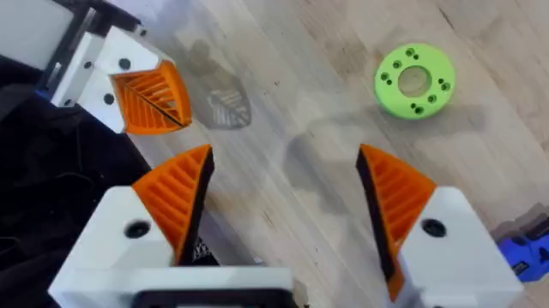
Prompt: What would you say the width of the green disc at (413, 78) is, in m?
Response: About 0.090 m across.

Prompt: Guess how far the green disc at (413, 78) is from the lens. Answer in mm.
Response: 392 mm, roughly.

